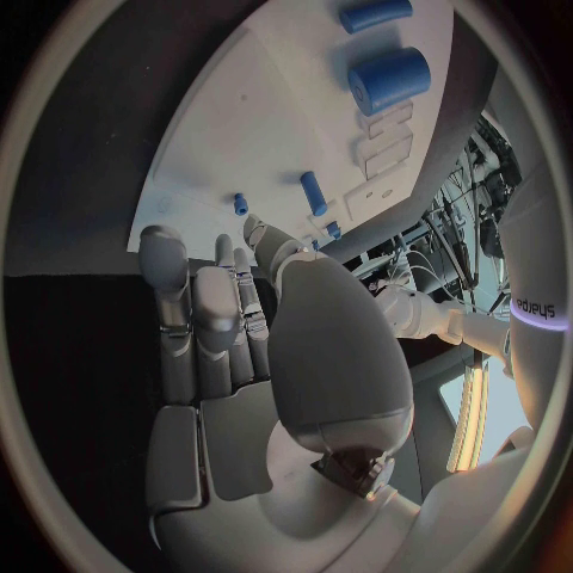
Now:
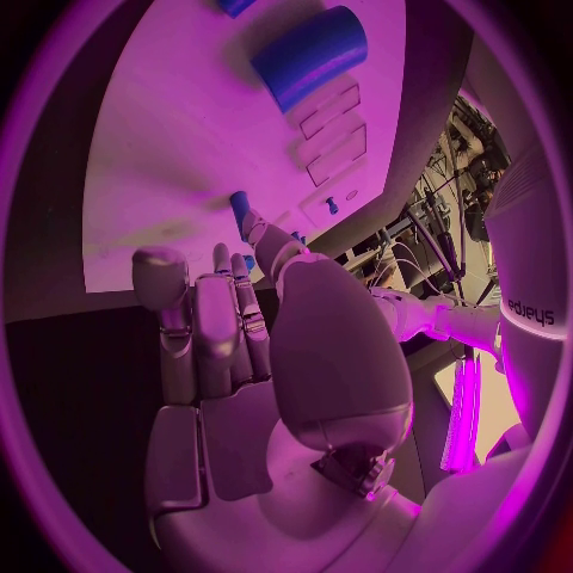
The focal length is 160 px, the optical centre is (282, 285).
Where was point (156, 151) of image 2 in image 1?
[255, 112]
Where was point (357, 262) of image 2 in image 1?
[371, 265]
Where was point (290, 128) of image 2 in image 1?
[357, 126]
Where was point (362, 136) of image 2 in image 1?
[408, 144]
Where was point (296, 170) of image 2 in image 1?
[352, 163]
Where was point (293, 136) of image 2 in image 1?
[357, 134]
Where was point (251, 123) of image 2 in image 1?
[332, 115]
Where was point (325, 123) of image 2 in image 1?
[385, 129]
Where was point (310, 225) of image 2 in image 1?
[348, 217]
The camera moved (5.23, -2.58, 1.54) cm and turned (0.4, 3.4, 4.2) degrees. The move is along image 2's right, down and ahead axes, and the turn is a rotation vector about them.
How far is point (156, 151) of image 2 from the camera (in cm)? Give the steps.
Match in image 1: (255, 112)
Lens distortion: too large to triangulate
Estimated depth ~ 7.4 cm
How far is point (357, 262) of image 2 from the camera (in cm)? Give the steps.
Match in image 1: (371, 265)
Lens distortion: too large to triangulate
Estimated depth ~ 152.3 cm
